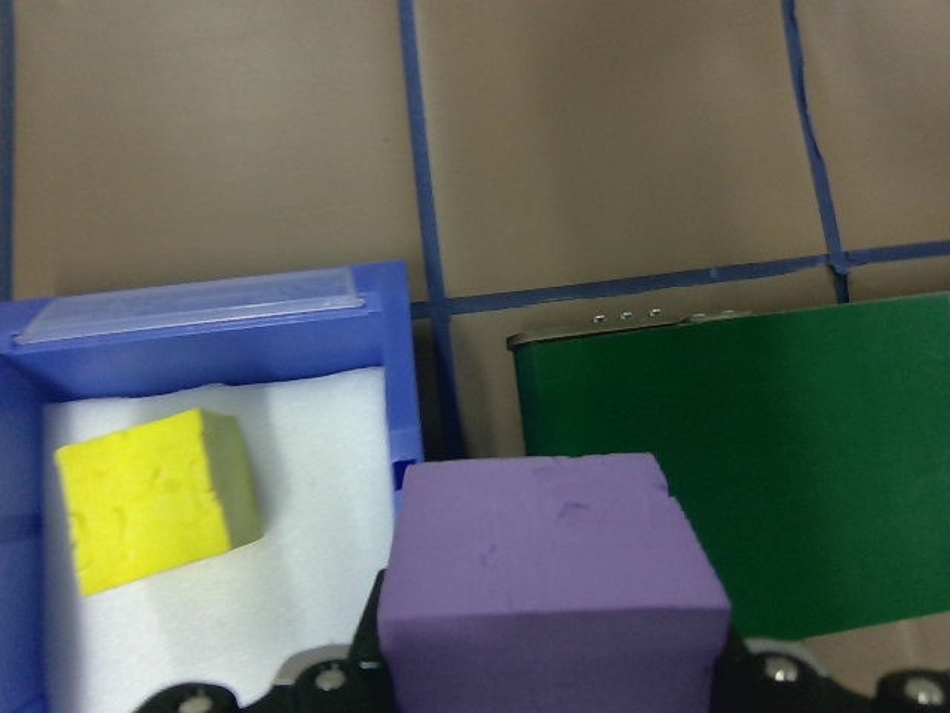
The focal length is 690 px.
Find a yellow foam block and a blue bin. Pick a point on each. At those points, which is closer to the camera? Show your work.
Yellow foam block: pixel (159, 490), depth ≈ 27.7 cm
Blue bin: pixel (299, 340), depth ≈ 33.2 cm
Compare the depths: 27.7 < 33.2
Answer: yellow foam block
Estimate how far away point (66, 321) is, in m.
0.314
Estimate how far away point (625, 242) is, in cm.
40.7
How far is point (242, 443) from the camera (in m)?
0.335
